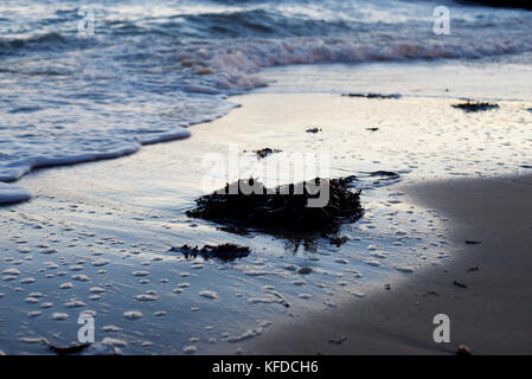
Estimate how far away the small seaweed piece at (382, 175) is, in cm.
432.4
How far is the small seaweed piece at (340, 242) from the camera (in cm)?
314.4
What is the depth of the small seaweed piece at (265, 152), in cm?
492.2
